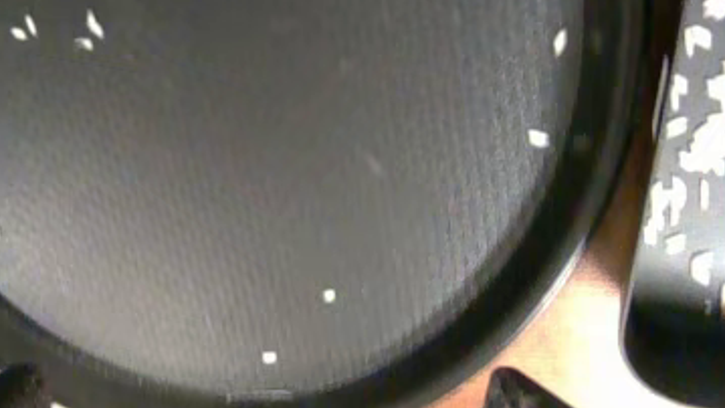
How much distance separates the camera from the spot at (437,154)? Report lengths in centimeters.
roughly 25.1 cm
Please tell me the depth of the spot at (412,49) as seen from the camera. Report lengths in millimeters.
roughly 239 mm
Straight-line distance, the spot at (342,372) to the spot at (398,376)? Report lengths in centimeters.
roughly 2.5 cm
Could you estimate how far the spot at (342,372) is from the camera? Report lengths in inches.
roughly 11.6 in
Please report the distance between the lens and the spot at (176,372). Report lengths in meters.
roughly 0.313 m
